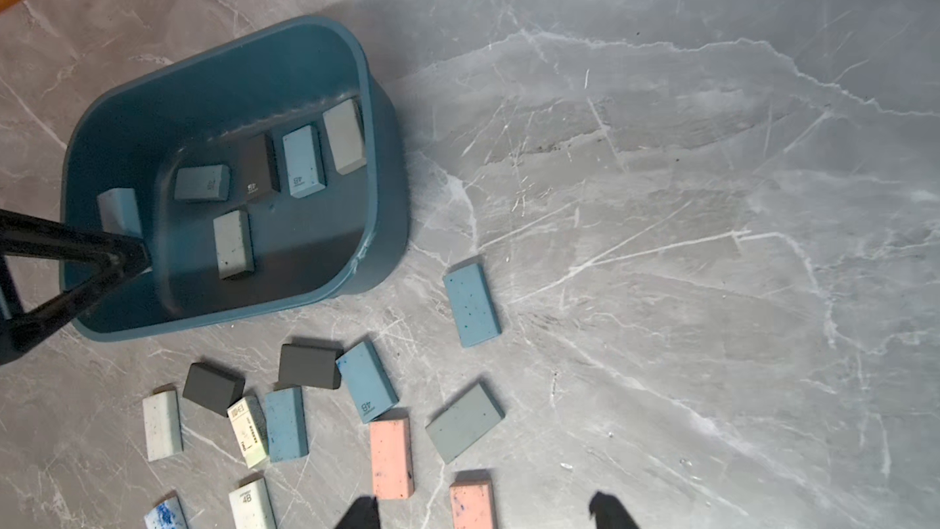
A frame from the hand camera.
(1) Forward gap along the tool axis between gripper tips and the loose erasers?
[A] 13.6 centimeters
[B] 8.5 centimeters
[C] 22.0 centimeters
[D] 5.2 centimeters
Solution: A
(2) Does the end effector need a leftward or rightward shift to align with the loose erasers?
[A] right
[B] left
Solution: B
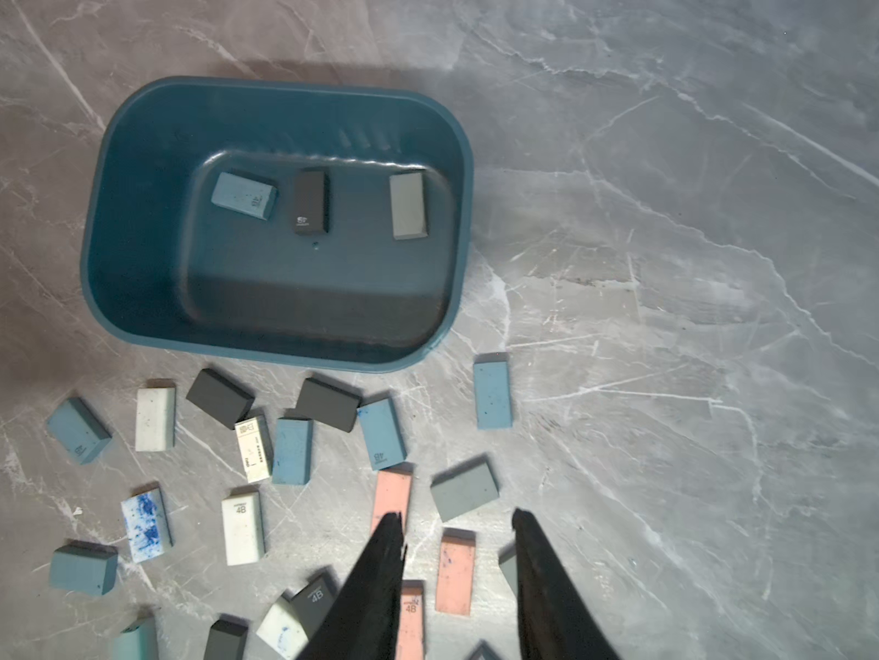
(3) Forward gap along the tool axis between gripper tips and the grey eraser?
[A] 6.1 centimeters
[B] 22.3 centimeters
[C] 11.6 centimeters
[D] 42.7 centimeters
Solution: B
(4) Does the end effector need a leftward or rightward shift to align with the grey eraser?
[A] left
[B] right
Solution: A
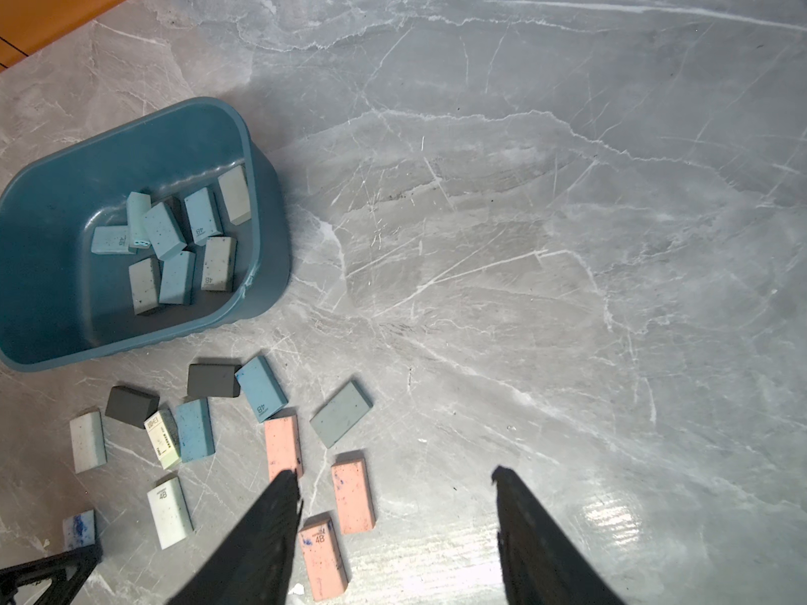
(5) Forward gap along the tool axis between gripper tips and the storage box @ [55, 346]?
[A] 18.2 centimeters
[B] 4.1 centimeters
[C] 8.7 centimeters
[D] 2.0 centimeters
Solution: A
(6) Does the end effector need a leftward or rightward shift to align with the storage box @ [55, 346]?
[A] left
[B] right
Solution: A
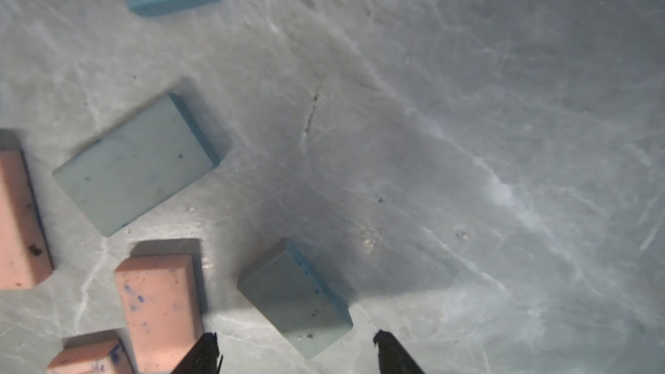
(7) Forward gap along the tool axis between gripper tips and the pink eraser @ [160, 310]?
Solution: 0.7 centimeters.
(8) Does the end effector need a leftward or rightward shift to align with the pink eraser @ [160, 310]?
[A] left
[B] right
Solution: A
